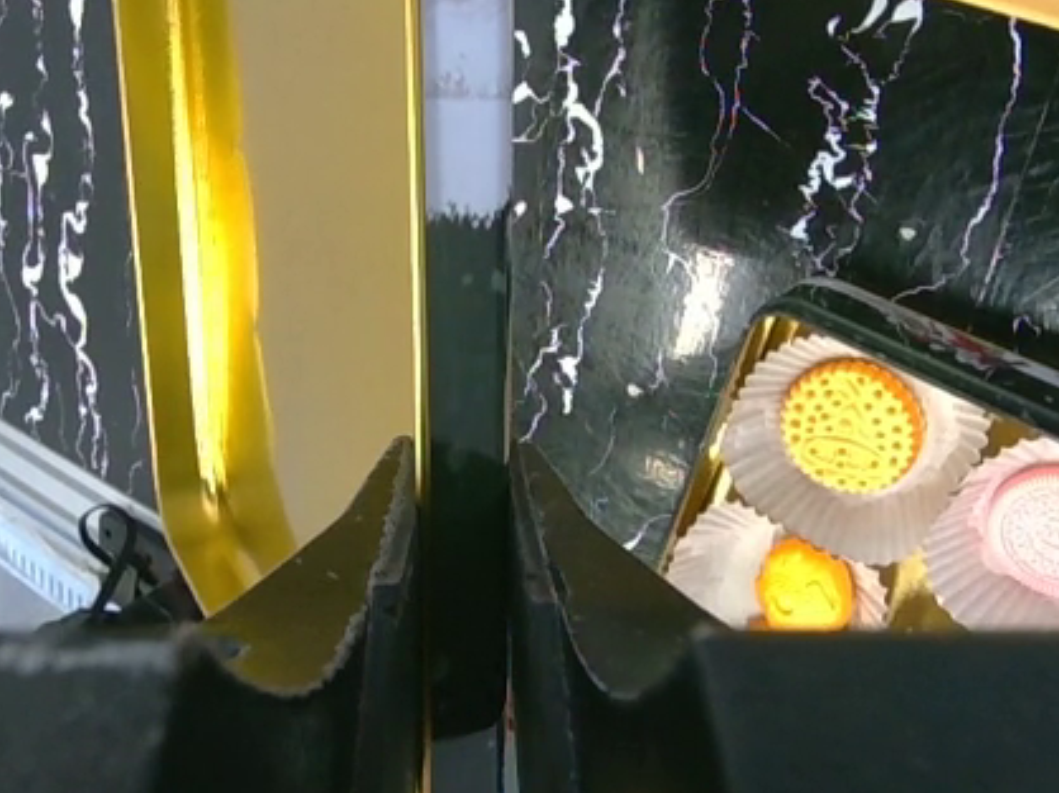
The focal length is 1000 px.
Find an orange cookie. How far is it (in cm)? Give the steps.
Location: (852, 419)
Opposite edges: (802, 375), (902, 475)
Size in pixels = √((902 − 802)² + (475 − 375)²) = 141 px
Actual size ≈ 4.8 cm
Distance = focal length × actual size ÷ size in pixels = 1000 × 4.8 ÷ 141 = 34.0 cm
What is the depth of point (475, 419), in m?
0.110
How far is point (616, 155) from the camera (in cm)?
39.3
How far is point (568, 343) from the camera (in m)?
0.427
